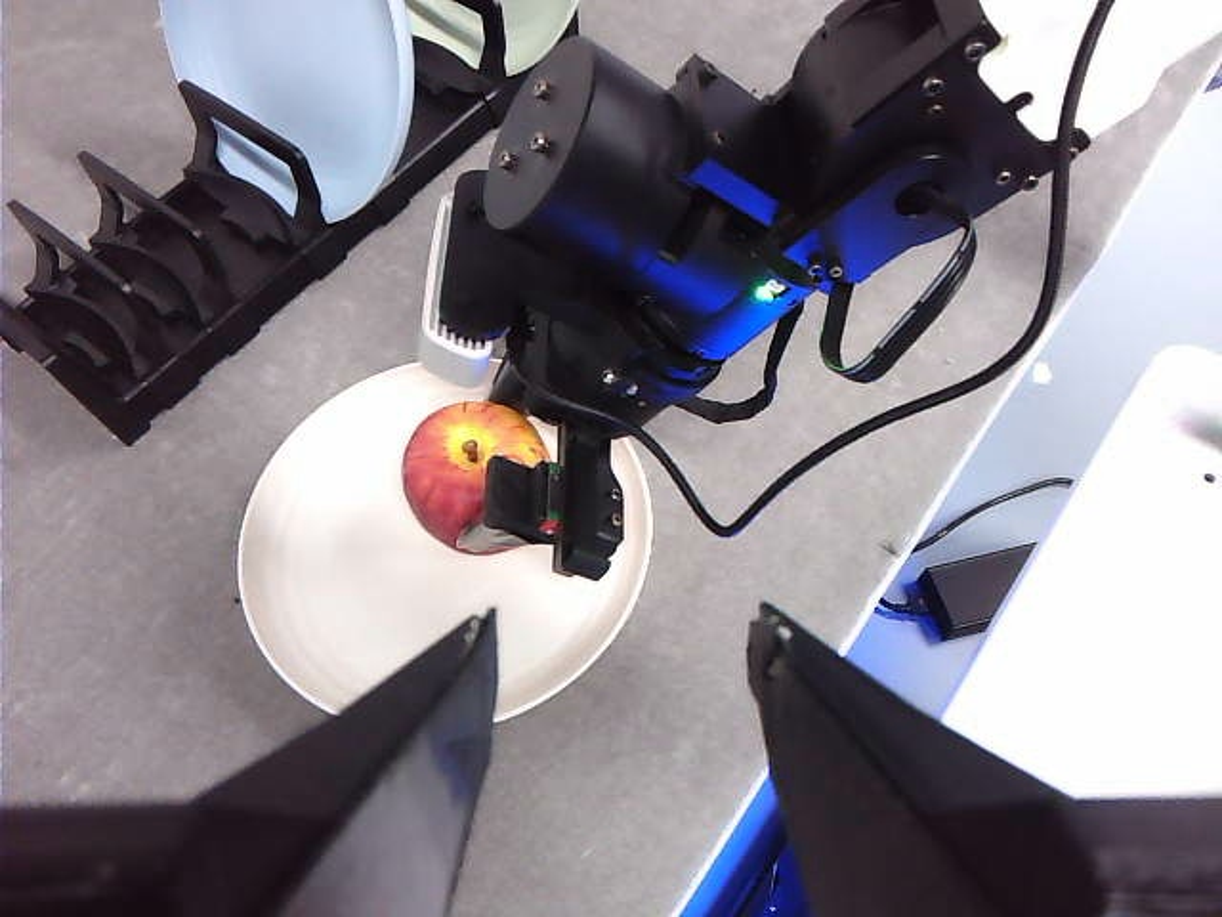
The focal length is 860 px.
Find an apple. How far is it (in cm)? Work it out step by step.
Location: (447, 453)
Opposite edges: (436, 538), (499, 405)
Size in pixels = √((499 − 436)² + (538 − 405)²) = 147 px
Real size ≈ 6.0 cm
Depth = focal length × real size / size in pixels = 860 × 6.0 / 147 = 35.1 cm
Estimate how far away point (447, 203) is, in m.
0.291
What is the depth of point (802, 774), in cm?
10.6
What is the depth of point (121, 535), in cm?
45.5
